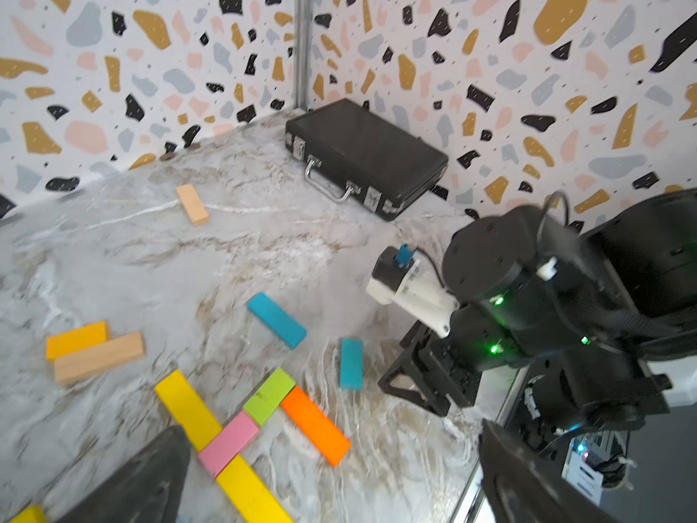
[request] Identify whichever of the spot at (587, 250) and the spot at (106, 73) lies farther from the camera.
[reply] The spot at (106, 73).
[request] From where the camera sits, does the spot at (102, 265) lie nearer than the spot at (648, 187)? Reply YES or NO.
[reply] YES.
[request] Let me know the depth of the spot at (103, 279).
[reply] 400 mm.
[request] How far off is the spot at (648, 187) from the spot at (185, 176)?
[reply] 788 mm.
[request] What is the true 3D distance from the spot at (106, 73) to the spot at (336, 101)?
[reply] 432 mm.
[request] Determine whether the spot at (185, 176) is positioned farther from the camera than the spot at (336, 101). Reply YES or NO.
[reply] NO.
[request] How far is the spot at (587, 250) from the spot at (102, 265)?
[reply] 565 mm.
